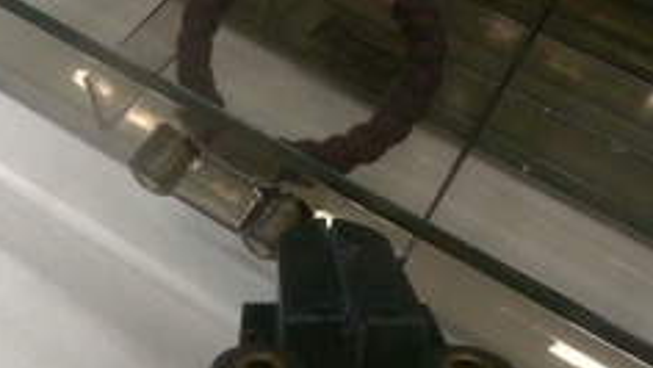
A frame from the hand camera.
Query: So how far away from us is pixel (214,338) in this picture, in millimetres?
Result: 140
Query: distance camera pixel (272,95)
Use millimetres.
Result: 189
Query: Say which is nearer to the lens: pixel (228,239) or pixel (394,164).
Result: pixel (228,239)
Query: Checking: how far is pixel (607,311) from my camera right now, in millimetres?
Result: 164
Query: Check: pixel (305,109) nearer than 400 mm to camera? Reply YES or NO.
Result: YES
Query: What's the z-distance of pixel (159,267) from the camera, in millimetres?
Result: 149
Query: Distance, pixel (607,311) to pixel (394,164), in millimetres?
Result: 69
